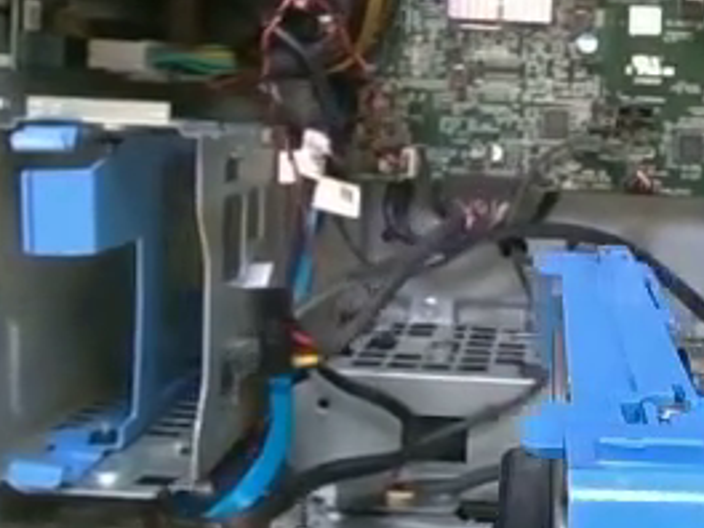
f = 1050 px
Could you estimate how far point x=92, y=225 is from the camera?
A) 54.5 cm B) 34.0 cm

B

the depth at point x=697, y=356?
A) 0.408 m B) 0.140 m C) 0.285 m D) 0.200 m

A

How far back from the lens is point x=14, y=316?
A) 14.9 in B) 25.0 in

A

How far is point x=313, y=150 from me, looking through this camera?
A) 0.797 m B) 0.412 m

B

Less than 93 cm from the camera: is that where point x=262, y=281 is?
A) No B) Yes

B

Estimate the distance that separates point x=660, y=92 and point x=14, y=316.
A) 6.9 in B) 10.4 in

B

